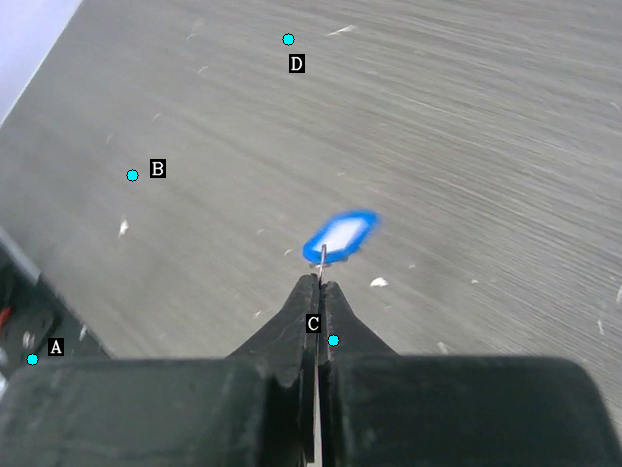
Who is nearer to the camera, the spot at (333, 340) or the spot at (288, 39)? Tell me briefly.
That would be the spot at (333, 340).

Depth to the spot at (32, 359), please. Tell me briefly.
It's 43.6 cm away.

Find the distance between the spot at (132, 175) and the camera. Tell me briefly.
About 45.8 cm.

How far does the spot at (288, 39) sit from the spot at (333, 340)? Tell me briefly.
That's roughly 39.7 cm.

